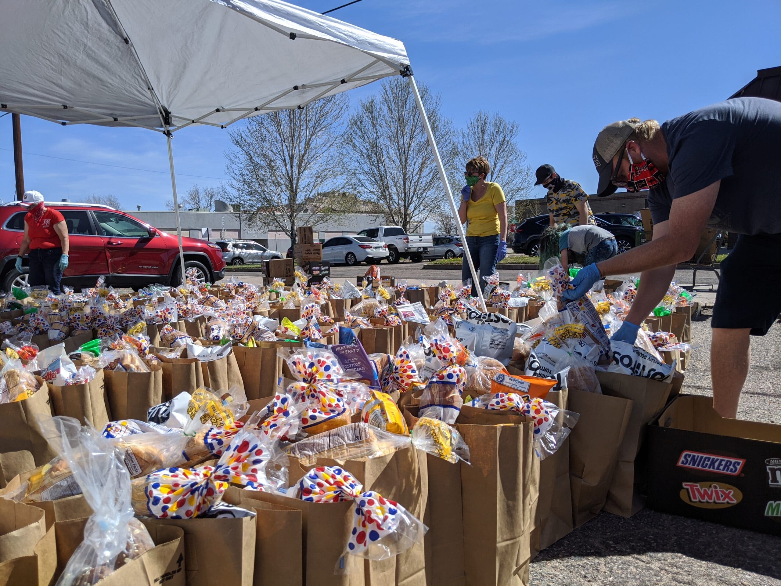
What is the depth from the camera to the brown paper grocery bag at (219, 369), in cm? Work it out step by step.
Edges: (203, 380), (239, 369)
Physical size across the line of sight ~ 15.8 cm
Apparent size = sqrt((239 - 203)**2 + (380 - 369)**2) = 38 px
Focal length ~ 520 px
Distance from the camera = focal length * physical size / apparent size = 520 * 15.8 / 38 = 216.2 cm
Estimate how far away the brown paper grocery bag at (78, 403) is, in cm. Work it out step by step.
Edges: (51, 402), (108, 403)
Physical size across the line of sight ~ 20.2 cm
Apparent size = sqrt((108 - 51)**2 + (403 - 402)**2) = 57 px
Distance from the camera = focal length * physical size / apparent size = 520 * 20.2 / 57 = 184.3 cm
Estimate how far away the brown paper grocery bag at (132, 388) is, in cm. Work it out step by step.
Edges: (105, 390), (162, 390)
Physical size across the line of sight ~ 22.1 cm
Apparent size = 162 - 105 = 57 px
Distance from the camera = focal length * physical size / apparent size = 520 * 22.1 / 57 = 201.6 cm
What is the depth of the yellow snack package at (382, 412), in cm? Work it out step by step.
Edges: (361, 412), (409, 431)
Physical size across the line of sight ~ 15.0 cm
Apparent size = sqrt((409 - 361)**2 + (431 - 412)**2) = 52 px
Distance from the camera = focal length * physical size / apparent size = 520 * 15.0 / 52 = 150.0 cm
